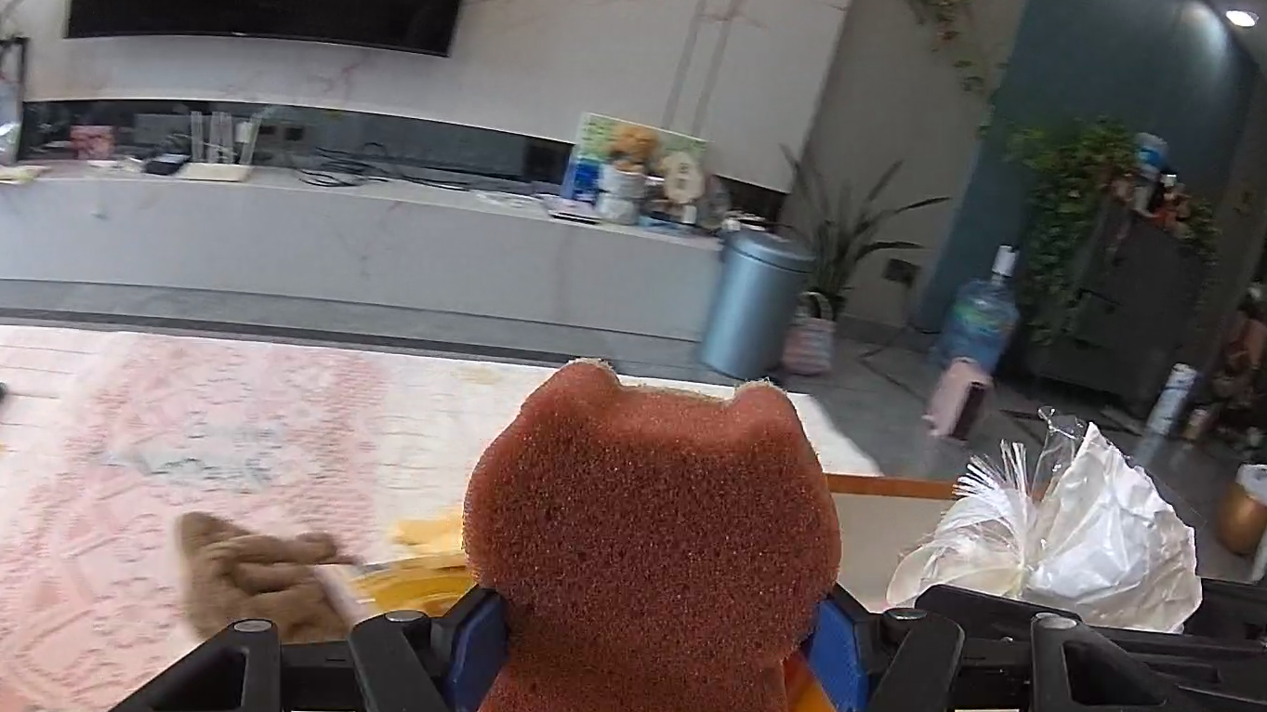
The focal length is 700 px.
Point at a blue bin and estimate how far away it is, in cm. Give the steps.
Pixel: (763, 270)
Edge pixels: (717, 293), (792, 319)
Size in the image = √((792 - 717)² + (319 - 293)²) = 79 px
Actual size ≈ 22.3 cm
Depth = focal length · actual size / size in the image = 700 · 22.3 / 79 = 197.6 cm
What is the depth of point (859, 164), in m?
2.256
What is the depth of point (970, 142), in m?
2.332
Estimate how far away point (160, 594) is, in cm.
33.9
